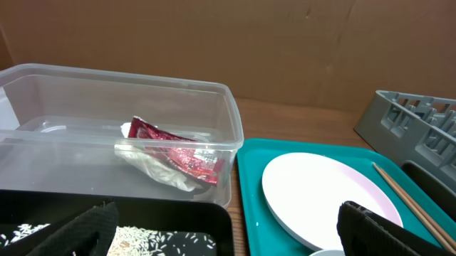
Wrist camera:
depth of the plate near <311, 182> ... 36.1 cm.
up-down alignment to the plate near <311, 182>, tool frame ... 16.2 cm down.
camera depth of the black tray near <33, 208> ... 23.4 cm.
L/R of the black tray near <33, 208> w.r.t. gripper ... Left.
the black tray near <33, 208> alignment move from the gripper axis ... 19.9 cm to the left and 10.5 cm down.
